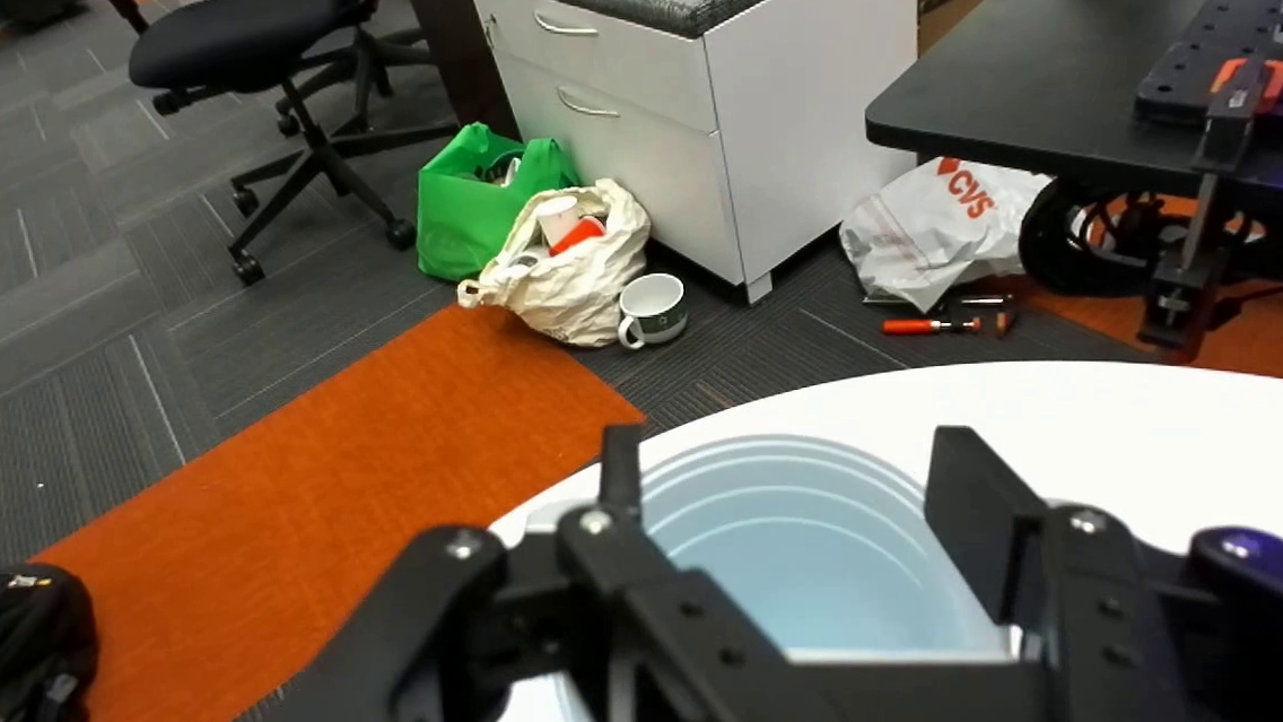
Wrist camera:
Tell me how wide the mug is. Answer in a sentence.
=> A gripper closing on the mug needs an opening of about 0.11 meters.
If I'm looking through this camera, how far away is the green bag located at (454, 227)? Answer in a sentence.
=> The green bag located at (454, 227) has a depth from the camera of 1.61 meters.
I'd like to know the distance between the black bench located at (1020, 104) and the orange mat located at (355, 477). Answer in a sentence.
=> The black bench and the orange mat sit about 1.16 meters from each other.
